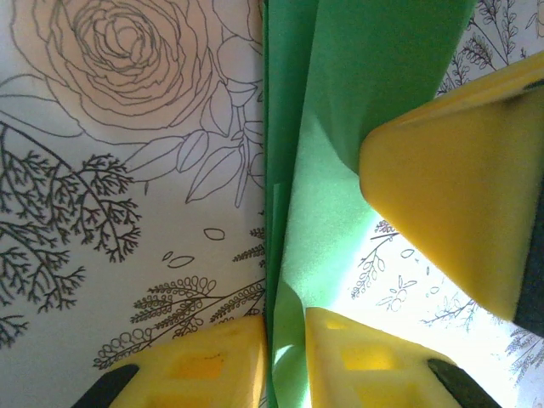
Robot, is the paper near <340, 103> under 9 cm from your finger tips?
yes

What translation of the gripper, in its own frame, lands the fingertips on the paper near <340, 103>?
right 1.5 cm; up 5.8 cm; forward 1.7 cm

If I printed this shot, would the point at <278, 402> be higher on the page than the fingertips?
no

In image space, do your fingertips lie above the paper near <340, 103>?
no

